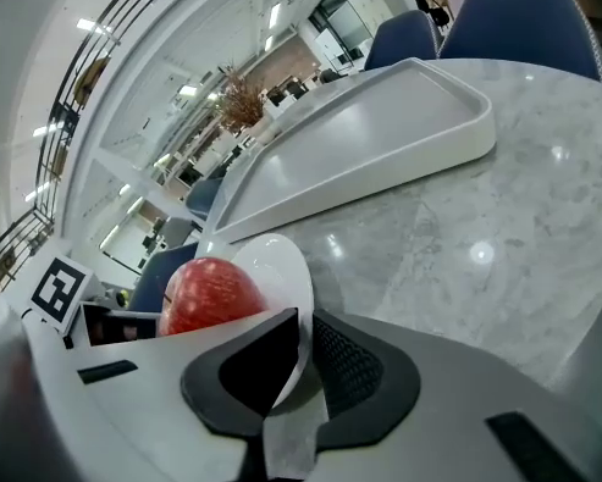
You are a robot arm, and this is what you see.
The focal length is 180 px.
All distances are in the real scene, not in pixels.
Measured point to point, point column 216, row 232 and point column 266, row 116 are 47cm apart.
Relative to the camera, point column 230, row 143 sits at a depth of 227cm.
Looking through the camera, point column 427, row 153 is about 10cm away.
The camera is separated from point column 310, row 136 by 30cm.
Between point column 329, row 267 and point column 216, row 232, the one that comes first in depth is point column 329, row 267.
Measured point to point, point column 152, row 187 and point column 427, row 153 are 329cm apart.
Relative to the camera, point column 152, row 187 sits at a depth of 229cm.
